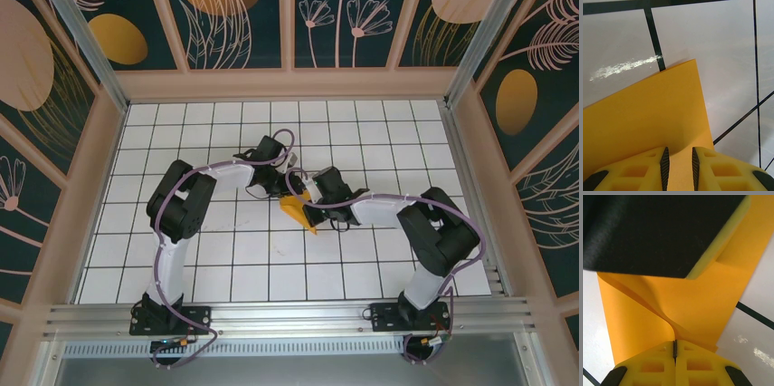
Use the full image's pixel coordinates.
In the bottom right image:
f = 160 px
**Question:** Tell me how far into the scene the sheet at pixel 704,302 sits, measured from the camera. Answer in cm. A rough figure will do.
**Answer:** I'd say 10 centimetres.

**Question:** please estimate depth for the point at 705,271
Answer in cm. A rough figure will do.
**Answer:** The camera is 10 centimetres from the point at 705,271.

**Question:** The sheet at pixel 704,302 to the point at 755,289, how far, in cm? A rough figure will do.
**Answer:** Looks like 3 centimetres.

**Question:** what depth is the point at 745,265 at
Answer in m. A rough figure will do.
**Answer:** It's roughly 0.10 metres from the lens.

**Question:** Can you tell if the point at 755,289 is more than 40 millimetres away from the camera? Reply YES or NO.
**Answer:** YES

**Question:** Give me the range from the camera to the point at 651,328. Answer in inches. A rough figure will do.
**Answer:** The depth is 4 inches.

